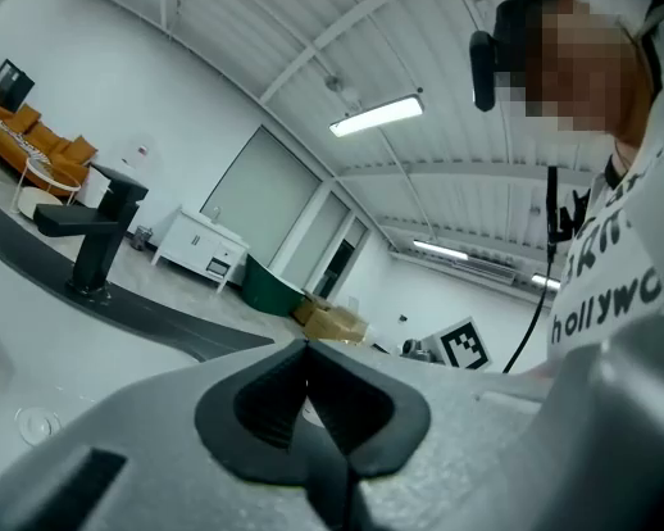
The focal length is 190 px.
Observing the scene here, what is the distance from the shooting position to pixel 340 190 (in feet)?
12.729

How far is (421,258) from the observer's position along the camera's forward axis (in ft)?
16.312

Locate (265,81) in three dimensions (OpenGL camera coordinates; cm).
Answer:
(-85.7, 259.0, -193.2)

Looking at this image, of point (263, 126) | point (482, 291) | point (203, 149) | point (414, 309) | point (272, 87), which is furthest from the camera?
point (414, 309)

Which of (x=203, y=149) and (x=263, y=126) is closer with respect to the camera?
(x=203, y=149)

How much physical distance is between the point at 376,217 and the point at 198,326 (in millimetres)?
4650

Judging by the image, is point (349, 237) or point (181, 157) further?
point (349, 237)

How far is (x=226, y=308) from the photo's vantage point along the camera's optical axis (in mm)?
2116

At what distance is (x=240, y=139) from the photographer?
92.41 inches

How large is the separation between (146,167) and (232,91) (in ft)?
5.524

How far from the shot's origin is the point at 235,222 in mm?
2776

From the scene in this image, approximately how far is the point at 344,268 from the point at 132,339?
4.673 m

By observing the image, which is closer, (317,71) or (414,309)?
(317,71)

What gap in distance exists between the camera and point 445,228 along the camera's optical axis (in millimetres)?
3561

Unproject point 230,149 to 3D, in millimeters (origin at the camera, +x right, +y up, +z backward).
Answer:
(-1469, 1701, -2301)

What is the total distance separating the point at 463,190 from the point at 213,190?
11.727 feet

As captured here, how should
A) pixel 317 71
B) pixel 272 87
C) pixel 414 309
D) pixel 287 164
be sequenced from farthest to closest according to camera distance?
pixel 414 309, pixel 287 164, pixel 272 87, pixel 317 71

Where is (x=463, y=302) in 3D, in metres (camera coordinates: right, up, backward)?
(3.014, -0.874, -4.126)

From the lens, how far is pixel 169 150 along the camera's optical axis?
1761mm

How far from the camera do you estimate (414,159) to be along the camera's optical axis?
2.356 meters

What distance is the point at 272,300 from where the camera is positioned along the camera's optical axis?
9.068ft

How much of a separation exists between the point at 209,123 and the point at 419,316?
5688 millimetres

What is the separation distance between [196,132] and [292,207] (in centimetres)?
199.5
